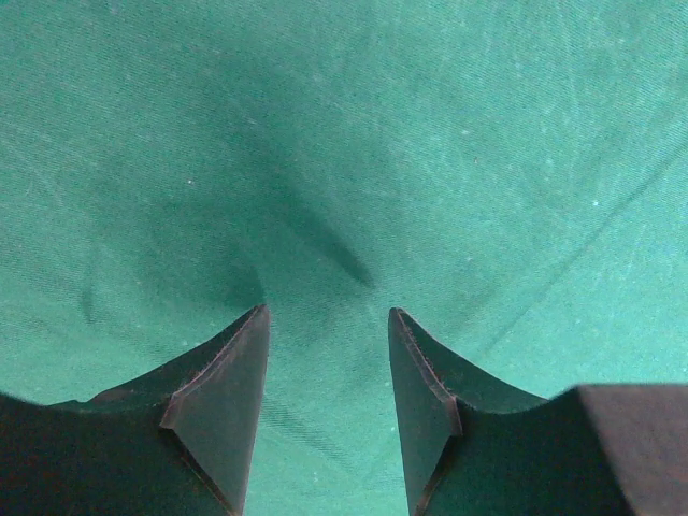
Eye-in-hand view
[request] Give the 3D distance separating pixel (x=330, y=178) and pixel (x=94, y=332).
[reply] ~10.0 centimeters.
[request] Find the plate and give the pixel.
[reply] Not found.
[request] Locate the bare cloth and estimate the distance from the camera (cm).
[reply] (x=430, y=161), 14.5 centimeters
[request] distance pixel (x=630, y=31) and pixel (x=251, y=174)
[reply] ~13.4 centimeters.
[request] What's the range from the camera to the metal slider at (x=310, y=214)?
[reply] Metal slider not found.
